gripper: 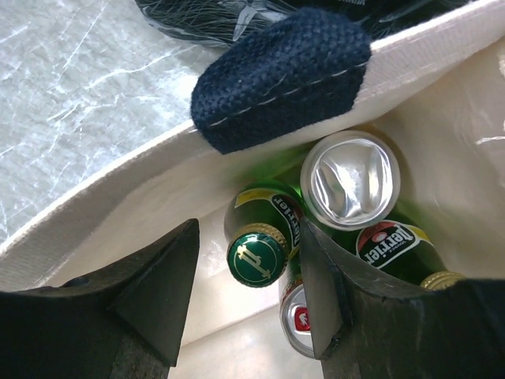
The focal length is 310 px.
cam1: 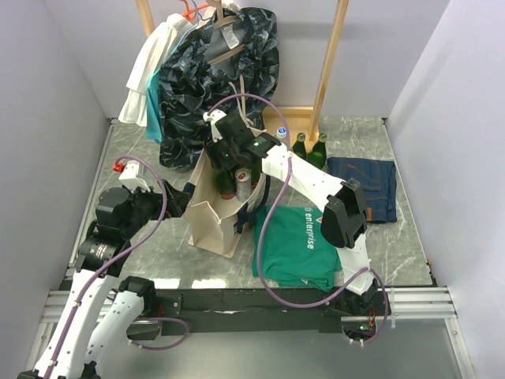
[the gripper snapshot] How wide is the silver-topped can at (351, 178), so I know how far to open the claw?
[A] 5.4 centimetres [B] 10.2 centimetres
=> A
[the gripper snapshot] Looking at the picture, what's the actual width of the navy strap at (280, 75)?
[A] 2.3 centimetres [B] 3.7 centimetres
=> B
